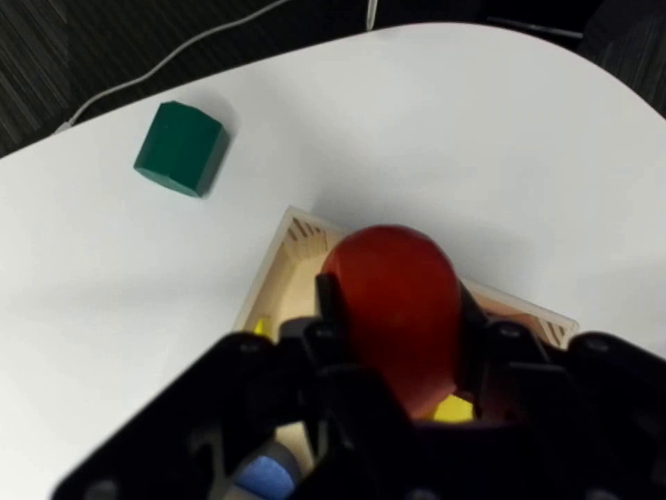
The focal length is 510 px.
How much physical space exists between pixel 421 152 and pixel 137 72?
1.02 metres

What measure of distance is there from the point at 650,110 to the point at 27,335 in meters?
0.37

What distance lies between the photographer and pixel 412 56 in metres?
0.30

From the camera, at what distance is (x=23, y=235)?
28.6 cm

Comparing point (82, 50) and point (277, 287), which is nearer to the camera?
point (277, 287)

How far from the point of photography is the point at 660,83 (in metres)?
1.12

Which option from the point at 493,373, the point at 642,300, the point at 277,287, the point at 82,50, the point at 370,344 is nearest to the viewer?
the point at 493,373

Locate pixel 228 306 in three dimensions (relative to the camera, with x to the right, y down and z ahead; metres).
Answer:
(-0.058, 0.032, 0.280)

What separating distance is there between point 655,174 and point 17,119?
48.97 inches

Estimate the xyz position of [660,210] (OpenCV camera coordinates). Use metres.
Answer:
(0.173, -0.021, 0.286)

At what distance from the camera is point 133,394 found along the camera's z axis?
0.894 feet

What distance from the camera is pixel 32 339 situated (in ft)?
0.91

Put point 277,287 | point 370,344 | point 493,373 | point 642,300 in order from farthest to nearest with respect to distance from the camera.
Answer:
point 642,300
point 277,287
point 370,344
point 493,373

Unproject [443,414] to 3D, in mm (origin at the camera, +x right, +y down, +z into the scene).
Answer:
(51, 77, 242)

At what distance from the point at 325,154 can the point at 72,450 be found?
0.708ft

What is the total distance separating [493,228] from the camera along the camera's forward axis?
28.5cm

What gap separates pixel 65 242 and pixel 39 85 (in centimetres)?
105.6

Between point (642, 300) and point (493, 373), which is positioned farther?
point (642, 300)

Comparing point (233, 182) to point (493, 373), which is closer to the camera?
point (493, 373)

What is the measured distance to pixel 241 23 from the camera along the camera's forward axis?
3.728 ft

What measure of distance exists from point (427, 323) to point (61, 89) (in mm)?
1234

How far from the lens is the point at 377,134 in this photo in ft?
0.96

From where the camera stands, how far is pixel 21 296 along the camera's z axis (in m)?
0.28
